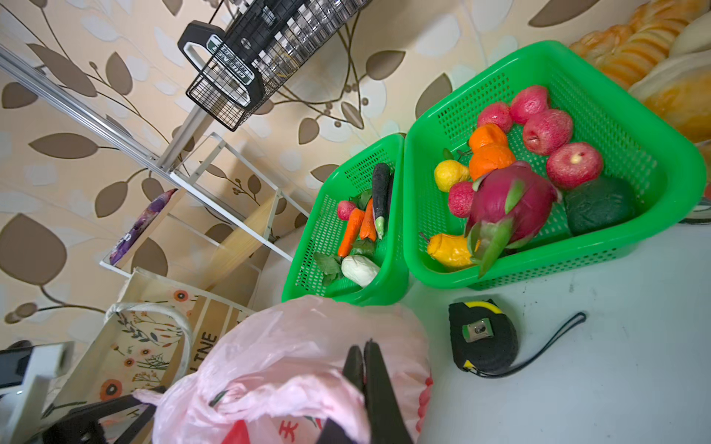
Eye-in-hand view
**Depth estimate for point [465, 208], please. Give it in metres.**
0.379m

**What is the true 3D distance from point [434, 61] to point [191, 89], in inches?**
17.4in

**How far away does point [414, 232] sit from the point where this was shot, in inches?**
13.7in

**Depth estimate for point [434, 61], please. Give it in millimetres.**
496mm

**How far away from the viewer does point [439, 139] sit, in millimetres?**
521mm

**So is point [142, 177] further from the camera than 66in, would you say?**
No

